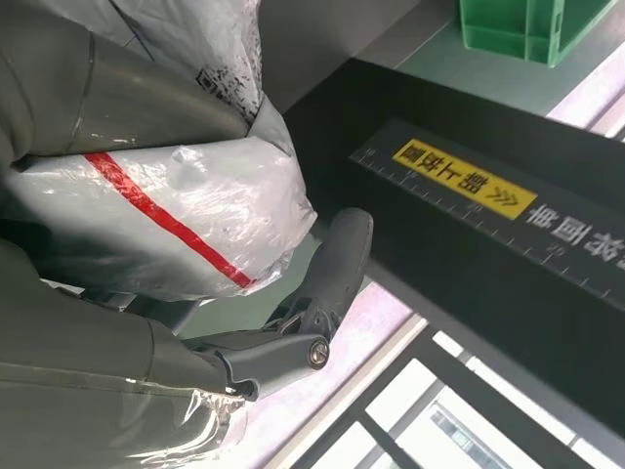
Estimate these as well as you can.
Nearer to camera: the surface at (577, 24), or the surface at (583, 304)? Answer: the surface at (583, 304)
Taking depth into account, what's the distance between the black scanner column located at (538, 225) and the surface at (540, 309)? Answer: 0.053 metres
Please compare the black scanner column located at (538, 225) and the surface at (393, 158) and say which is nearer to the camera. Answer: the black scanner column located at (538, 225)
Measured from the camera, is the surface at (501, 130) farther than the surface at (540, 309)? Answer: yes
Depth of the surface at (395, 137) from the viewer? Answer: 0.320 metres
In this image, is the surface at (562, 342) over 0.1 metres away from the camera? Answer: yes
Distance between the surface at (395, 137) and the surface at (577, 24) please Answer: 0.351 metres
